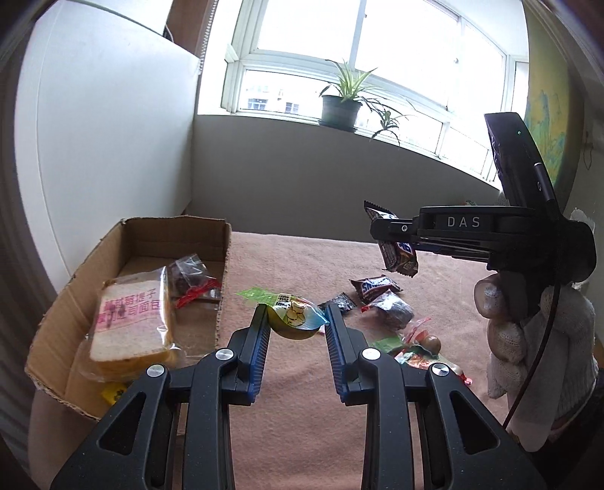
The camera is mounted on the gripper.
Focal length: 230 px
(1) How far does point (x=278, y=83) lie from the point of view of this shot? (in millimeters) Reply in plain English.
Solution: From where the picture was taken, point (x=278, y=83) is about 1194 millimeters away.
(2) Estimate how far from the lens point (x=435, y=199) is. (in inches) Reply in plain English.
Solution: The depth of point (x=435, y=199) is 35.2 inches.
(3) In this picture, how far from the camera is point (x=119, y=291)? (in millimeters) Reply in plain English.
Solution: From the lens, point (x=119, y=291) is about 183 millimeters away.
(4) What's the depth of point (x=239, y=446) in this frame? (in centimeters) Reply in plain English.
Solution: The camera is separated from point (x=239, y=446) by 12.7 centimeters.
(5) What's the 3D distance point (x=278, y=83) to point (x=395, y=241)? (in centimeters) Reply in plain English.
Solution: The 3D distance between point (x=278, y=83) and point (x=395, y=241) comes to 148.3 centimeters.
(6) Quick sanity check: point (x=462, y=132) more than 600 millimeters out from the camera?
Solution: Yes
